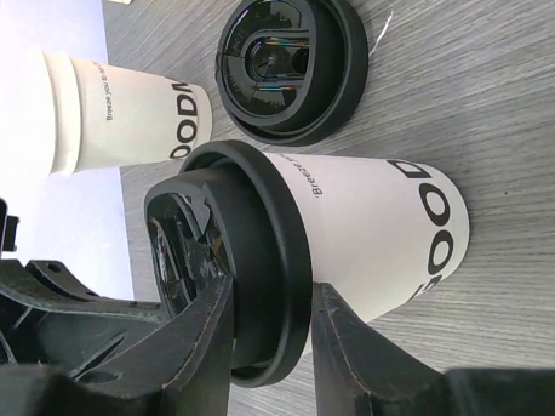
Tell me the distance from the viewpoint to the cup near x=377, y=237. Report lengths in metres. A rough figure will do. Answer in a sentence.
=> The camera sees the cup near x=377, y=237 at a depth of 0.17 metres.
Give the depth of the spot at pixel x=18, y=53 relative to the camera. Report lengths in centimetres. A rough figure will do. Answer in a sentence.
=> In this image, the depth of the spot at pixel x=18, y=53 is roughly 61 centimetres.
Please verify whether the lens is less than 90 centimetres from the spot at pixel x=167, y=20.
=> yes
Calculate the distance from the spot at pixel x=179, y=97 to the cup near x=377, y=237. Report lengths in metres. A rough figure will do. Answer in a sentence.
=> The segment joining the spot at pixel x=179, y=97 and the cup near x=377, y=237 has a length of 0.26 metres.
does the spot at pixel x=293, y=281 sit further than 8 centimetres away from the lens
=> yes
